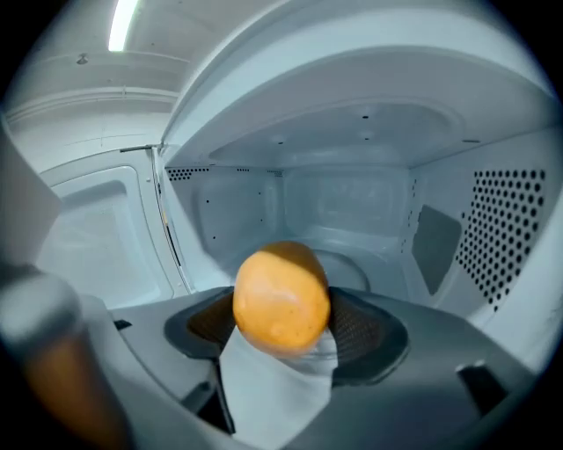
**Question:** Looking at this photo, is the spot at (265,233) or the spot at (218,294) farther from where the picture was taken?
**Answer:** spot at (265,233)

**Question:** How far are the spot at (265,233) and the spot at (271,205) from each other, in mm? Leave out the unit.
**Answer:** 73

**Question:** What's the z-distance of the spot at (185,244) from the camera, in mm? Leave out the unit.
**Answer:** 162

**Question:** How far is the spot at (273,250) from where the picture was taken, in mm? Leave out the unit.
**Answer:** 91

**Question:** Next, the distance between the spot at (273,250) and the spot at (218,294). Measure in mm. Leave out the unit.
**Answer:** 45

